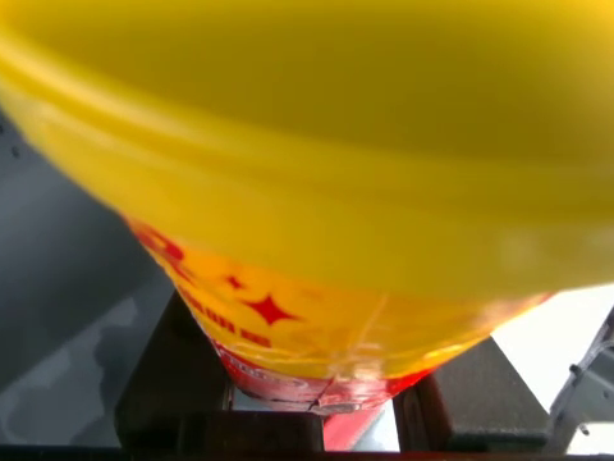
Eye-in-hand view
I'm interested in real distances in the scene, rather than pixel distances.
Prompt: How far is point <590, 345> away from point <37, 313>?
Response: About 47.5cm.

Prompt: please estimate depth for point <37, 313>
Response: About 24.6cm.

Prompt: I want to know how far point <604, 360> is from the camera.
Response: About 40.9cm.

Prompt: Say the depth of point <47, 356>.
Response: About 23.4cm.

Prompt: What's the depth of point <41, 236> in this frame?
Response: About 27.5cm.

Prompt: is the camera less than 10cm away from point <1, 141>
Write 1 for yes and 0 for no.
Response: 0

